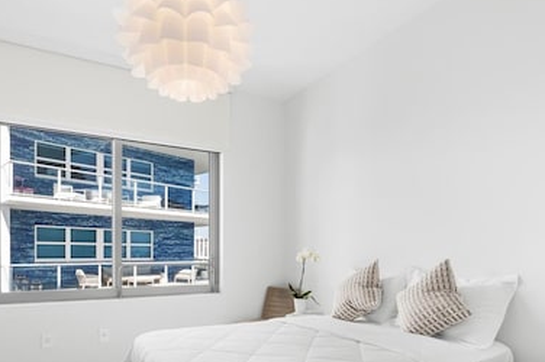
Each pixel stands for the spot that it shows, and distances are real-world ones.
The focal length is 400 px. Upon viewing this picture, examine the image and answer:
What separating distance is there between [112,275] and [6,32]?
2.07 metres

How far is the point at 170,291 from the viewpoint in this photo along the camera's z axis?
3.76 meters

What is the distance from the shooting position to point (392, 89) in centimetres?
325

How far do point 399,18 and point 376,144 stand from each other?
91 cm

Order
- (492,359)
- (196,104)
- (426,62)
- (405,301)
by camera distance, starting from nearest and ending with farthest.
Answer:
(492,359) → (405,301) → (426,62) → (196,104)

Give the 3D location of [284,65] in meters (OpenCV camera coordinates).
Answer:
(0.11, -1.02, 3.81)

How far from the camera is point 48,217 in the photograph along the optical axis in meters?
3.39

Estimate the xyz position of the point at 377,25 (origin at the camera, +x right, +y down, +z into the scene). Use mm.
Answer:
(786, -1147, 3207)

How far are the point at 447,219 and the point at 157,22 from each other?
82.9 inches

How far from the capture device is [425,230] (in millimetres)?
2824

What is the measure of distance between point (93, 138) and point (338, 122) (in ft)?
7.27

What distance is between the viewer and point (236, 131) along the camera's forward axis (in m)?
4.24

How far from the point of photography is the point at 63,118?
3.27m

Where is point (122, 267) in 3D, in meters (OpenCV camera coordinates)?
(-1.39, 0.81, 3.60)

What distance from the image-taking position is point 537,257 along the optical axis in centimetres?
219

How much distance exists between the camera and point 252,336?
2.17m

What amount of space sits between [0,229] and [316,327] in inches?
101

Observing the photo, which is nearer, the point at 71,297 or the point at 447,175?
the point at 447,175

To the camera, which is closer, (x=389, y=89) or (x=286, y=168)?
(x=389, y=89)

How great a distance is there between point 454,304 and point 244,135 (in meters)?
2.72

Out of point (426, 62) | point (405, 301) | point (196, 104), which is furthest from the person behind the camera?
point (196, 104)

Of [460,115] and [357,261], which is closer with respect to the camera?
[460,115]

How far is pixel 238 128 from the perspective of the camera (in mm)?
4256
